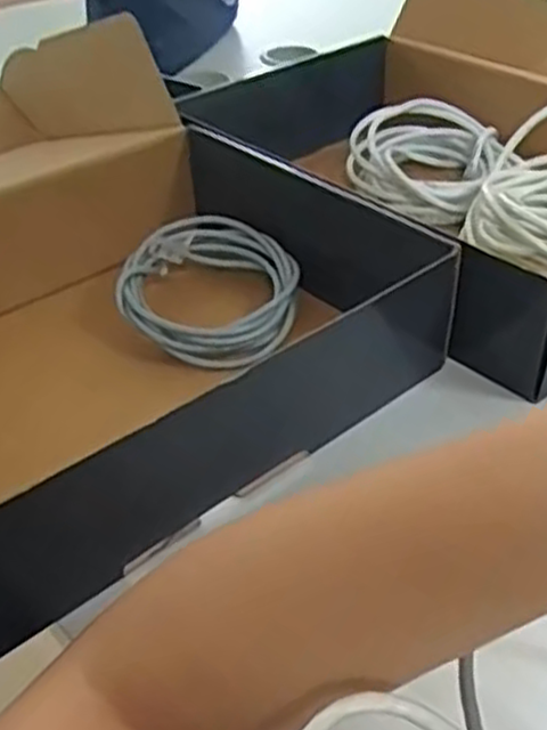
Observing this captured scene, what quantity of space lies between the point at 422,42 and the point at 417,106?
0.370 feet

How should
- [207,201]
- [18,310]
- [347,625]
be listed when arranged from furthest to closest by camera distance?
[207,201] → [18,310] → [347,625]

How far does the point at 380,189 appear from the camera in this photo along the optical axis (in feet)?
2.10

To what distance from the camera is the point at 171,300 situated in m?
0.55

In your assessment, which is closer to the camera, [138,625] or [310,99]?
[138,625]

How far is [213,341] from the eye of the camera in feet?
1.61

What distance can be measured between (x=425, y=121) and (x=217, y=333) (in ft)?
0.99

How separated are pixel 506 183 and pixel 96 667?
1.487 feet

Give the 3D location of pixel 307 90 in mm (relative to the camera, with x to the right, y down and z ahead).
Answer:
(29, -230, 715)

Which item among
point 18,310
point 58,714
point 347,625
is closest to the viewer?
point 347,625

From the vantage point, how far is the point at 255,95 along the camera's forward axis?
68.0 cm

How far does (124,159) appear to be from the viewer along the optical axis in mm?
557

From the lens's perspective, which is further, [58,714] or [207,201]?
[207,201]

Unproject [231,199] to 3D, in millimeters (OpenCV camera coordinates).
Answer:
(-34, -136, 693)

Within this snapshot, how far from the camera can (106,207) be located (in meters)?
0.56

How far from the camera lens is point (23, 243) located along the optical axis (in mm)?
527

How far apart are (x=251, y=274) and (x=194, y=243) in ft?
0.16

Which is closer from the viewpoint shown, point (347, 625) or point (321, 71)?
point (347, 625)

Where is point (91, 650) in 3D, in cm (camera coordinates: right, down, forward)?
(-5.9, 9.2, 25.9)

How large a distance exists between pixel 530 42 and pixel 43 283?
1.902 feet

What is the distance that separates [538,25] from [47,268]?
0.60 meters

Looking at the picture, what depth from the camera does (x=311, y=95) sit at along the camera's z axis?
0.72 meters

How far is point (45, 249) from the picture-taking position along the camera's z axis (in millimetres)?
541
